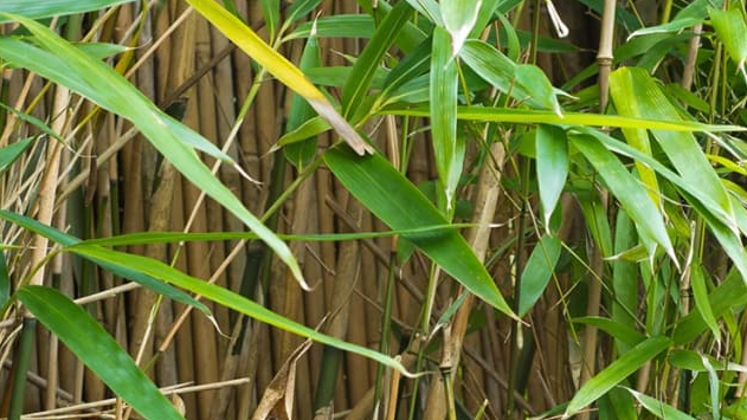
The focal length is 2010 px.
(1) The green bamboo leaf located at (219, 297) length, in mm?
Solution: Approximately 162 mm.
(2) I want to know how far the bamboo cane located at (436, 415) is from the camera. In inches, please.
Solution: Approximately 47.8 in.
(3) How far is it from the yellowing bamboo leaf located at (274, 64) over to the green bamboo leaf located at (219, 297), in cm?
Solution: Approximately 12.1 cm.
